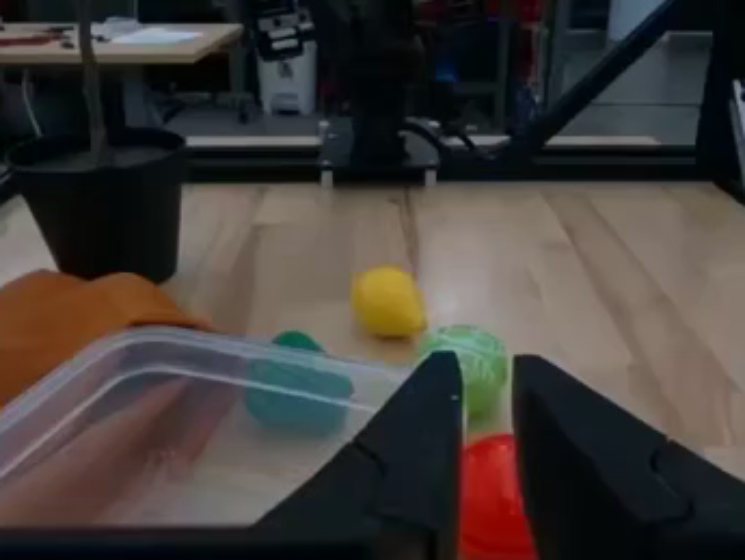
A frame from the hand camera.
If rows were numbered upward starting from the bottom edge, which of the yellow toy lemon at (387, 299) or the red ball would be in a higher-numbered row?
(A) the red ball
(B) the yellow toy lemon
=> (B) the yellow toy lemon
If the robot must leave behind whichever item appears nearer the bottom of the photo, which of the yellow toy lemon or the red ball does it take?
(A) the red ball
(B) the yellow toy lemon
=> (B) the yellow toy lemon
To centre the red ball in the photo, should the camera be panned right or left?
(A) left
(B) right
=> (B) right
